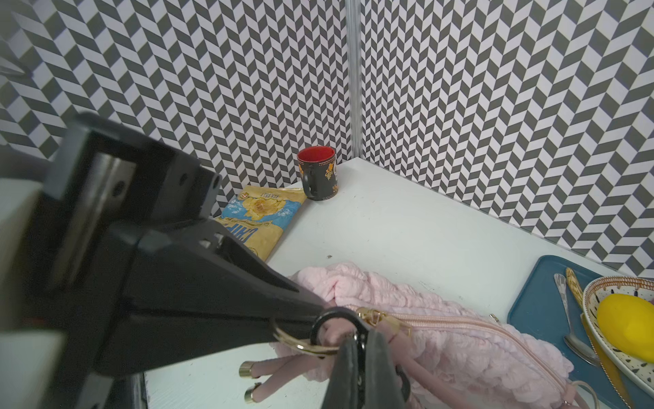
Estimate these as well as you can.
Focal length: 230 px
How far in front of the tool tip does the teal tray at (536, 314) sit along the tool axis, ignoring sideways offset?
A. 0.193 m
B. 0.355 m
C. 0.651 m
A

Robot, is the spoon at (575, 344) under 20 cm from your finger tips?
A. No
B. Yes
A

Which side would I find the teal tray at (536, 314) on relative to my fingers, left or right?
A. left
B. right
B

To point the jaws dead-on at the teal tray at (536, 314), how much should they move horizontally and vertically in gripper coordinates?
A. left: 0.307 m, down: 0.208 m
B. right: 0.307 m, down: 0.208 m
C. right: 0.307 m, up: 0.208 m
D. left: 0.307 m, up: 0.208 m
B

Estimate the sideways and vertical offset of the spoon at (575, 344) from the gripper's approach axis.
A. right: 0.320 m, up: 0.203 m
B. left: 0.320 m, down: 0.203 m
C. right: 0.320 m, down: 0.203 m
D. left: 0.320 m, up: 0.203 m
C

